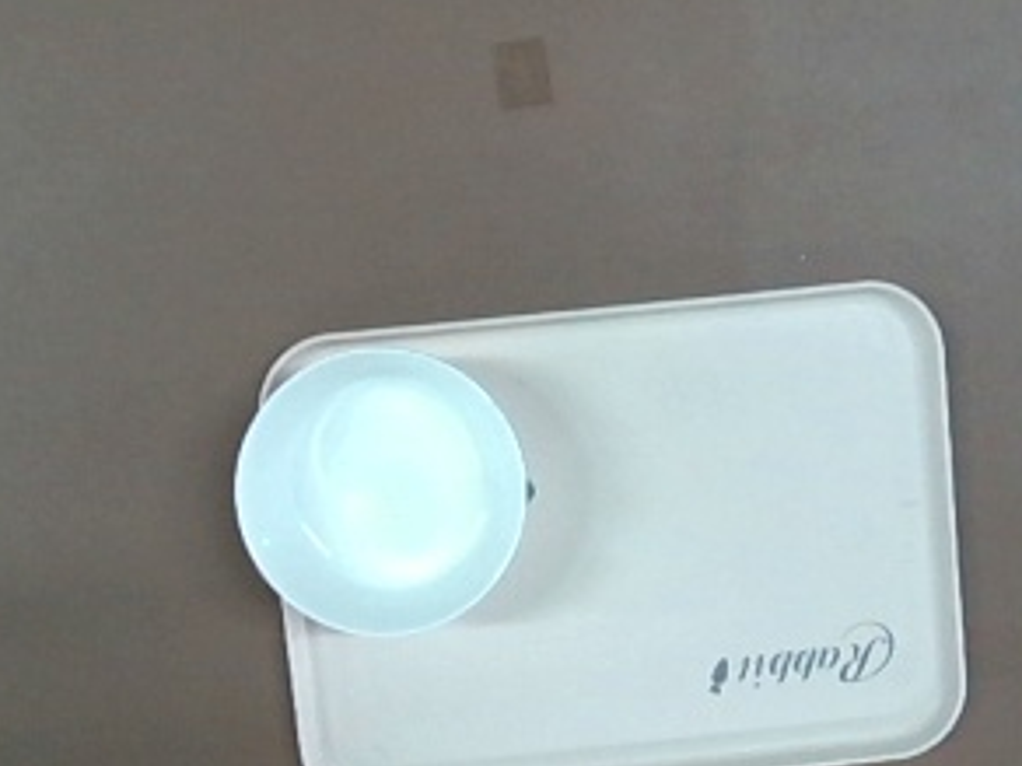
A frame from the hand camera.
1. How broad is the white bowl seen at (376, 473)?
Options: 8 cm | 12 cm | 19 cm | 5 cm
12 cm
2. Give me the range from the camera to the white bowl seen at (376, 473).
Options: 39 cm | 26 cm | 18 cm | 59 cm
59 cm
